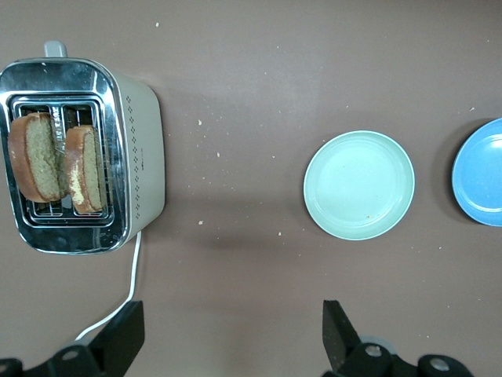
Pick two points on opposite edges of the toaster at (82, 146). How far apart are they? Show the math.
Physical span: about 24.3 cm
Edge pixels: (76, 58), (90, 253)
Span in the image = sqrt((90 - 76)^2 + (253 - 58)^2) = 196 px
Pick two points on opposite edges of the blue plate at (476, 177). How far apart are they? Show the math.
Physical span: about 16.3 cm
Edge pixels: (477, 130), (477, 221)
Span in the image = 221 - 130 = 91 px
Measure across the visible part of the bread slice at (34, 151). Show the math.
Physical span: about 9.9 cm
Edge pixels: (27, 115), (44, 202)
Span in the image = sqrt((44 - 27)^2 + (202 - 115)^2) = 89 px
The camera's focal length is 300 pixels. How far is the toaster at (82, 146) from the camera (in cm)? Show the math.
Distance from the camera = focal length * physical span / span in the image = 300 * 24.3 / 196 = 37.2 cm
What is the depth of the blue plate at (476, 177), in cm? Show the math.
Distance from the camera = focal length * physical span / span in the image = 300 * 16.3 / 91 = 53.7 cm
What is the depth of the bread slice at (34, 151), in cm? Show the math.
Distance from the camera = focal length * physical span / span in the image = 300 * 9.9 / 89 = 33.4 cm
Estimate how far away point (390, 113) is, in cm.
53.8
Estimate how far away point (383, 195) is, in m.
0.558
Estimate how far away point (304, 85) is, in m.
0.530
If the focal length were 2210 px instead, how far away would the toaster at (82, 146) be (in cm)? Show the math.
Distance from the camera = focal length * physical span / span in the image = 2210 * 24.3 / 196 = 274.0 cm
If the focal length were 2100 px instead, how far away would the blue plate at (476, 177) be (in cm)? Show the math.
Distance from the camera = focal length * physical span / span in the image = 2100 * 16.3 / 91 = 376.2 cm
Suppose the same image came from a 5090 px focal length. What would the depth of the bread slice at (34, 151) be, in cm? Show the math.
Distance from the camera = focal length * physical span / span in the image = 5090 * 9.9 / 89 = 566.2 cm
